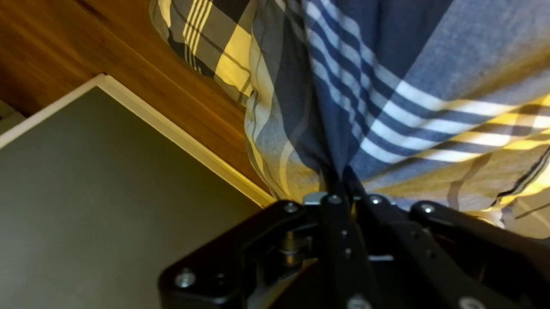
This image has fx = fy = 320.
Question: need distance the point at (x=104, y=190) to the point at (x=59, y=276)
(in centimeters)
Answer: roughly 42.1 cm

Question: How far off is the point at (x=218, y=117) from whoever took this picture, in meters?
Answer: It's about 1.757 m away.

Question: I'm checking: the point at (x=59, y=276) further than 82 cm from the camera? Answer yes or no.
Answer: Yes.

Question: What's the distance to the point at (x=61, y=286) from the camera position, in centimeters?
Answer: Somewhere near 133.2 cm.

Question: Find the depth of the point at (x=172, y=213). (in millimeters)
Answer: Roughly 1677 mm from the viewpoint.

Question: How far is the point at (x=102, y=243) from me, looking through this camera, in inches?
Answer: Roughly 57.8 in.

